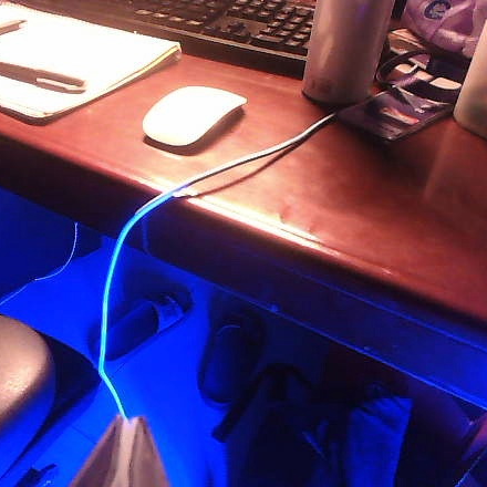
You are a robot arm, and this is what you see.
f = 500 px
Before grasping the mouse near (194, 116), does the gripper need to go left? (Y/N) N
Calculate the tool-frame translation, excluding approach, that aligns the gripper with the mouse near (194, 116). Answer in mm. 19 mm to the right, 48 mm down
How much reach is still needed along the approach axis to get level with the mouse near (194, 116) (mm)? Around 350 mm
